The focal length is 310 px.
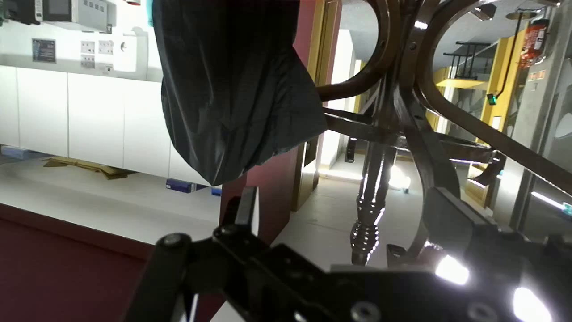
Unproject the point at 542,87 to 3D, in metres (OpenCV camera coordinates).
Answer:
(3.153, -0.879, 3.699)

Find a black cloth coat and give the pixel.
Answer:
[241,98]

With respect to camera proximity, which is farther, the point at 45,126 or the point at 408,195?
the point at 408,195

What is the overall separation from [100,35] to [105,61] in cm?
23.3

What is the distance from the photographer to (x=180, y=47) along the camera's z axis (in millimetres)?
259

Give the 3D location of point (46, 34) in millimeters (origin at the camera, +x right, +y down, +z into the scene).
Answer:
(-2270, -1222, 2958)

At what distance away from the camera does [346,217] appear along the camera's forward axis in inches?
148.51

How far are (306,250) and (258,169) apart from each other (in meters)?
1.064

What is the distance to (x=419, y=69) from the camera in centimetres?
38.6

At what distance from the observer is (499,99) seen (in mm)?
4899

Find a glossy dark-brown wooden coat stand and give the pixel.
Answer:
(387, 128)

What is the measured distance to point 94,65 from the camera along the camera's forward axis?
2837 mm

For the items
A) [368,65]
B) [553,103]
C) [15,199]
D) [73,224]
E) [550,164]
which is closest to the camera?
[550,164]

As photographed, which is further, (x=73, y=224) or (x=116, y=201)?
(x=116, y=201)

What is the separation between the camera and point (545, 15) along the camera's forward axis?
3862 mm

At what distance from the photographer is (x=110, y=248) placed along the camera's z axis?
2.285m

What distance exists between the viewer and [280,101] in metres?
0.318

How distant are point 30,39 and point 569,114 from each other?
18.286 ft

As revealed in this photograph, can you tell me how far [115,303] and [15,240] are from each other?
116.1 cm
